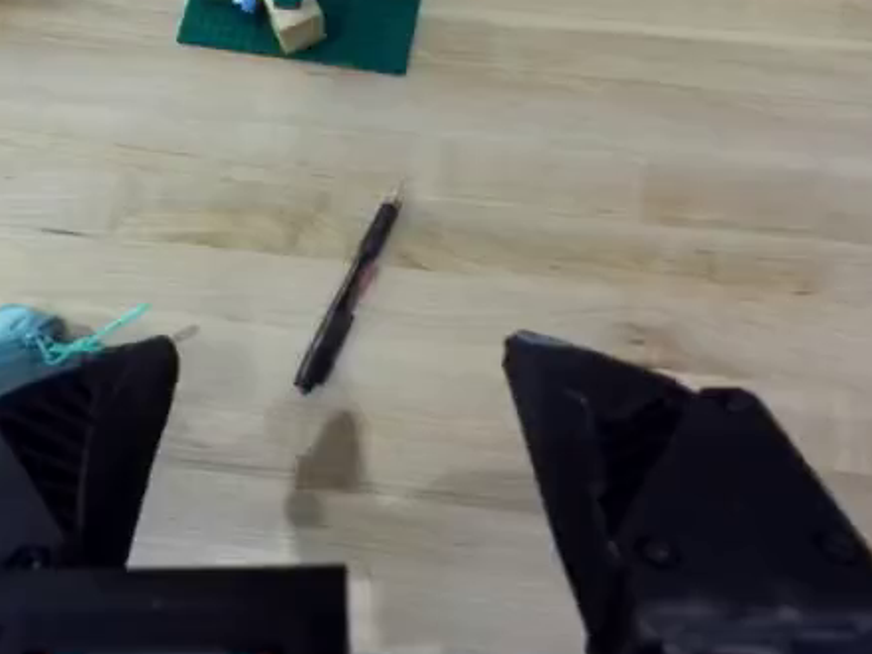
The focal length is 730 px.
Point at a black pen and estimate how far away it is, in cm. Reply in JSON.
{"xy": [347, 296], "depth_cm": 44.1}
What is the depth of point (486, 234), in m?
0.45
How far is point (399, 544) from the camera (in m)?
0.41
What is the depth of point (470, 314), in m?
0.44
